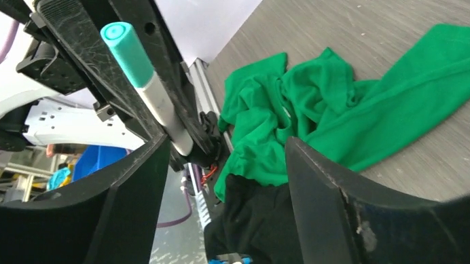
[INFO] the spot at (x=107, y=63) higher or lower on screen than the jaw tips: higher
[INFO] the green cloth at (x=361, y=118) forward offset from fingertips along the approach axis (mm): 131
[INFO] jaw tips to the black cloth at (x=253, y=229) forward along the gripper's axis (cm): 3.2
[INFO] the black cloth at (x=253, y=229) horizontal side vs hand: right
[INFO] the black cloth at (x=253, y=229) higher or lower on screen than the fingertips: lower
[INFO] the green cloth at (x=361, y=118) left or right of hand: right
